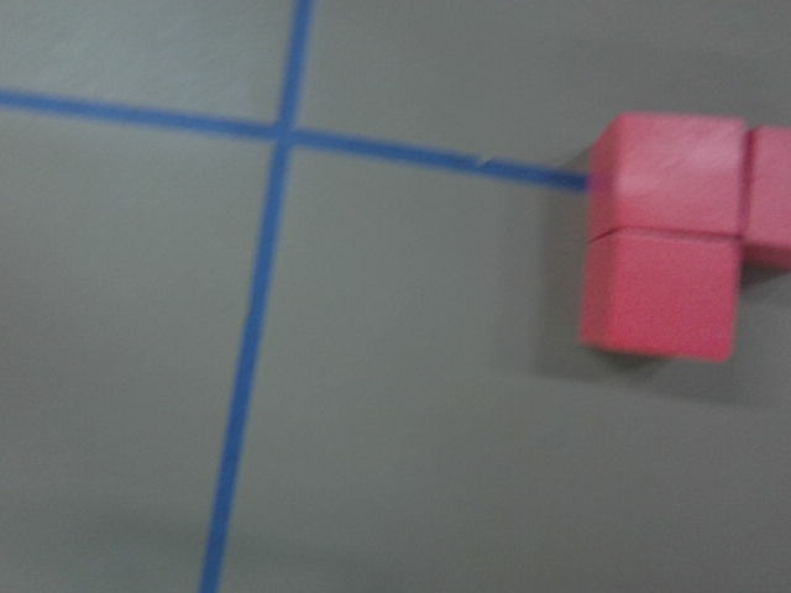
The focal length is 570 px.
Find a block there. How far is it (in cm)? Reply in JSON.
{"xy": [660, 297], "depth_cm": 23.9}
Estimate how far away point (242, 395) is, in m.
0.299
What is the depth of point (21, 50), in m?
0.314
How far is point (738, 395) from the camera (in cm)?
27.7
